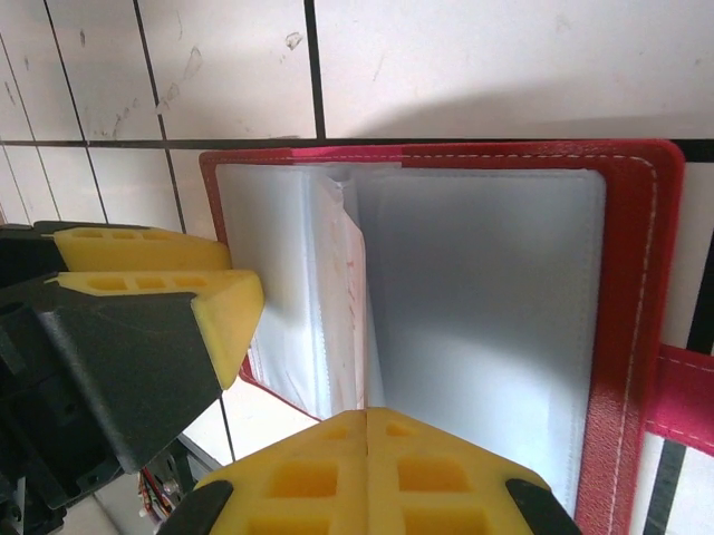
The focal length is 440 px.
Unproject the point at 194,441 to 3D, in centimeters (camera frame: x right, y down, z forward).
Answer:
(-11.2, 11.7, 30.2)

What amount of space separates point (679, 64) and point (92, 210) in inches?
12.40

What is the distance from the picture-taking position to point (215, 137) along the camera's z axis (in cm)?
17.0

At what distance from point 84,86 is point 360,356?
21.8 cm

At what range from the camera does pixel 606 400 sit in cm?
9.5

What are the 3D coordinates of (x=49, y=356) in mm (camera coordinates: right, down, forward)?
(-79, 22, 112)

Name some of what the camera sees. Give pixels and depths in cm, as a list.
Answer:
- pale card (355, 301): 13.1 cm
- open card holder (630, 333): 8.7 cm

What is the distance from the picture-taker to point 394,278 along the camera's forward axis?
0.400ft

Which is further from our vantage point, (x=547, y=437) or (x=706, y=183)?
(x=547, y=437)

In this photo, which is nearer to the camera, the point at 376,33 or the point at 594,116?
the point at 594,116

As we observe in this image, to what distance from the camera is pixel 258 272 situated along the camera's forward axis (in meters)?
0.170

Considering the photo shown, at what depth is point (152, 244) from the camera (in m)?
0.166

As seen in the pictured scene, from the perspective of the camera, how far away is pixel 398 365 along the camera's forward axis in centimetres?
13.1

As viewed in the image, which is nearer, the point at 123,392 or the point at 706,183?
the point at 706,183

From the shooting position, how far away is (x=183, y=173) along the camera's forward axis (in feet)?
0.639

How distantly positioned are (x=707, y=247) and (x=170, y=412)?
139 millimetres

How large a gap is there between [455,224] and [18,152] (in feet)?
1.338

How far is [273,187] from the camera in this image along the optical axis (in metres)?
0.146
